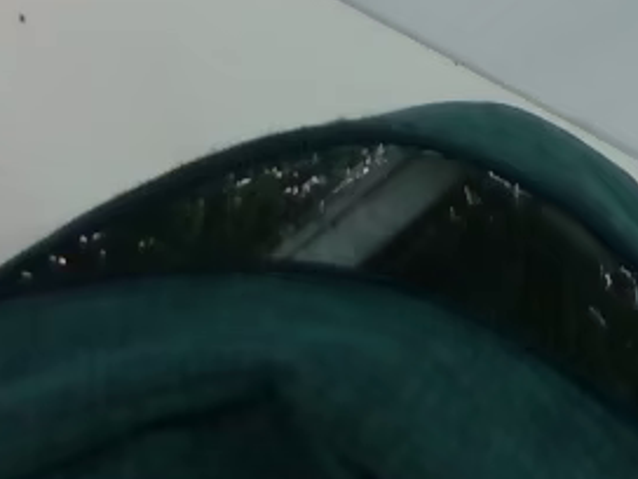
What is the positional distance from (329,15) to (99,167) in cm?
16.4

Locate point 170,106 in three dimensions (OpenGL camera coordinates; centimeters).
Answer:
(-4.6, 4.1, -44.3)

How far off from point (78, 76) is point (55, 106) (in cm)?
1.7

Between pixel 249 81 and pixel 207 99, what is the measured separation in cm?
2.7

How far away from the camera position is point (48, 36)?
1.337 feet

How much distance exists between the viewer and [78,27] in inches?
16.52

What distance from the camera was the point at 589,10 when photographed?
0.588 m

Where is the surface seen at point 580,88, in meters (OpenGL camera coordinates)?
(0.118, 0.068, -0.654)

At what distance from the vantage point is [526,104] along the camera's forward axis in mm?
654

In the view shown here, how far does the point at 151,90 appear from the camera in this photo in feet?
1.436

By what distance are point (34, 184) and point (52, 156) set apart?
0.014 m

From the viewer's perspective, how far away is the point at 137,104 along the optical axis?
430 mm

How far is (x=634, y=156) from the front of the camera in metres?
0.739

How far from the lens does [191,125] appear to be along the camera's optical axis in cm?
44.9

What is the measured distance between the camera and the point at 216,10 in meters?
0.482

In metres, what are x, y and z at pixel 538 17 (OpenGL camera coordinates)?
(0.089, 0.089, -0.586)
